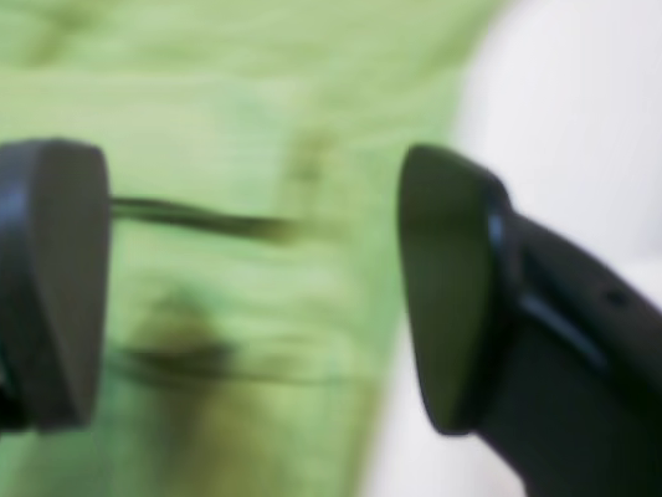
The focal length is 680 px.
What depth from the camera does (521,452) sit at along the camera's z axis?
8.7 cm

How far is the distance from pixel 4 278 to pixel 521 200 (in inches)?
6.81

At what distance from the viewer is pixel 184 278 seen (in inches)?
6.83

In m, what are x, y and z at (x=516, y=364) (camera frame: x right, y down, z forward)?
(0.022, 0.014, 0.085)

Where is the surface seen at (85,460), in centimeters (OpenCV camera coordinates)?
(-6.0, 5.1, 15.9)

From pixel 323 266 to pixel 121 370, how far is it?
6.1 cm

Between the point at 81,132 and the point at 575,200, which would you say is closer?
the point at 81,132

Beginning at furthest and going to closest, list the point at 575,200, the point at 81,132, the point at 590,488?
the point at 575,200
the point at 81,132
the point at 590,488

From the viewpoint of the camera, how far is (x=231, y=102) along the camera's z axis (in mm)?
179

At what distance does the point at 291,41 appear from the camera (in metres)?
0.190

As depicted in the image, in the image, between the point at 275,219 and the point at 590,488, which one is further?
the point at 275,219

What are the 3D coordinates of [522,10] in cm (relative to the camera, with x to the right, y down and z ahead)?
(5.9, -7.4, 22.1)

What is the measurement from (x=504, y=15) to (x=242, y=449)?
152mm

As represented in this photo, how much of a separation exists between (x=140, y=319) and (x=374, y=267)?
67 mm

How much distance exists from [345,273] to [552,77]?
9.5cm

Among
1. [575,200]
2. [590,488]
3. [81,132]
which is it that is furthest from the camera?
[575,200]

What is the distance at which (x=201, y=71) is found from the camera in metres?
0.180

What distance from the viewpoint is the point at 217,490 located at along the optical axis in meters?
0.172

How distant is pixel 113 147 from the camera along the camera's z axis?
0.549 feet

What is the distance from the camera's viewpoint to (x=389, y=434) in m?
0.199

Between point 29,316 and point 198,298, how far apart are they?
97 millimetres

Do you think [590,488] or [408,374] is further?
[408,374]

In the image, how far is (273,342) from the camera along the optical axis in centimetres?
17.9
